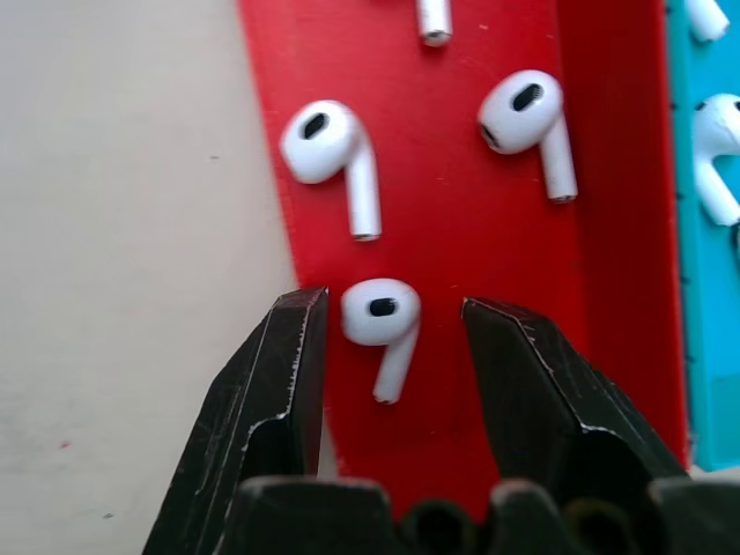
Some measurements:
pixel of the earbud	379,326
